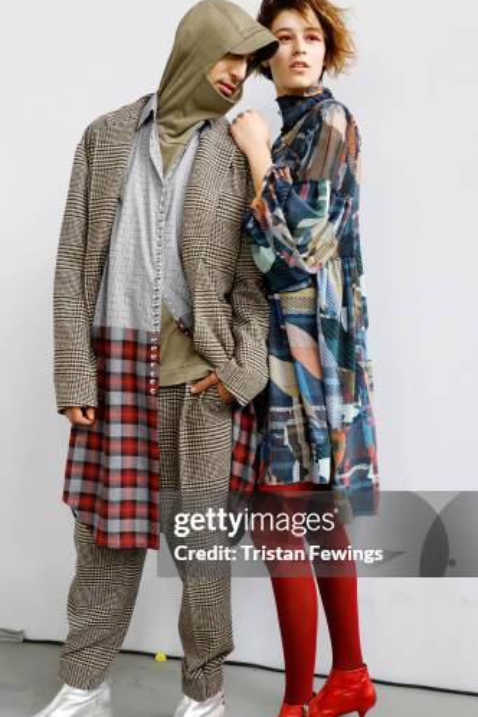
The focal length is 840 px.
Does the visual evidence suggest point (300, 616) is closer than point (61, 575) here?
Yes

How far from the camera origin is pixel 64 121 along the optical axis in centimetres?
228

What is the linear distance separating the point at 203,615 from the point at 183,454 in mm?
321

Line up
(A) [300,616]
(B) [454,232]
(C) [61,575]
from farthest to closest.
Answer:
(C) [61,575]
(B) [454,232]
(A) [300,616]

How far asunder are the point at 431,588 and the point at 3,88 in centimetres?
173

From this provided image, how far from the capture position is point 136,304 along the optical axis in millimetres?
1620

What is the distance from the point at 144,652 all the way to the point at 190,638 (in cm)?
65

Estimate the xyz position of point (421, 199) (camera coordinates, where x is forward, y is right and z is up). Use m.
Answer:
(1.97, 0.42, 0.37)

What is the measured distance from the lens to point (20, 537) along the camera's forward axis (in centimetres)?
235

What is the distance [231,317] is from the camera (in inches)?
64.2

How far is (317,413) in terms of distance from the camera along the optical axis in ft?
5.16

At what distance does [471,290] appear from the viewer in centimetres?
194

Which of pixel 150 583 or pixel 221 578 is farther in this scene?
pixel 150 583

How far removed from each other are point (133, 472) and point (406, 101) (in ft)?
3.49

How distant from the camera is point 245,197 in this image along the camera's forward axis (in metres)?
1.63

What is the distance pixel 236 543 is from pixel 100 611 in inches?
12.3

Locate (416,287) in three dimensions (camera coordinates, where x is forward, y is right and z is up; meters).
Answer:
(1.98, 0.41, 0.17)

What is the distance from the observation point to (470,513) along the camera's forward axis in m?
1.96

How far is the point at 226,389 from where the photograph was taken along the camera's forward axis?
1.58 metres

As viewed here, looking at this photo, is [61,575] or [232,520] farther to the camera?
[61,575]

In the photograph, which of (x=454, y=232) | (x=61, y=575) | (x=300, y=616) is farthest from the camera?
(x=61, y=575)

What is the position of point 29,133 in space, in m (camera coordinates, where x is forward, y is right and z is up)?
(2.31, -0.57, 0.61)

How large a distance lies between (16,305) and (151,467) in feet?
2.96
